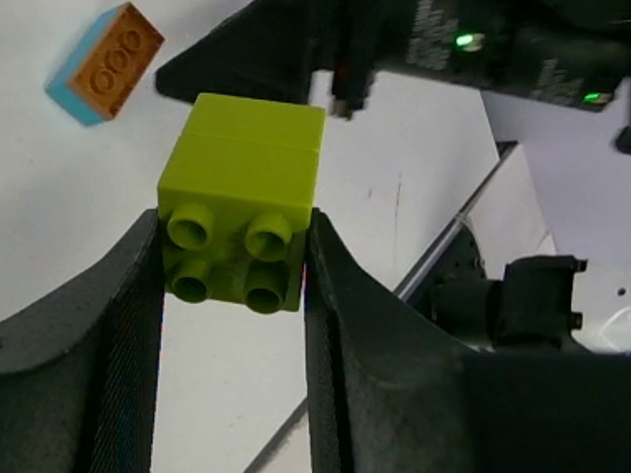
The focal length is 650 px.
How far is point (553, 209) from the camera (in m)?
0.822
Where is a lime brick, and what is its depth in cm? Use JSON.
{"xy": [243, 198], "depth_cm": 12.9}
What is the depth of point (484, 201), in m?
0.724
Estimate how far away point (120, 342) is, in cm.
7.6
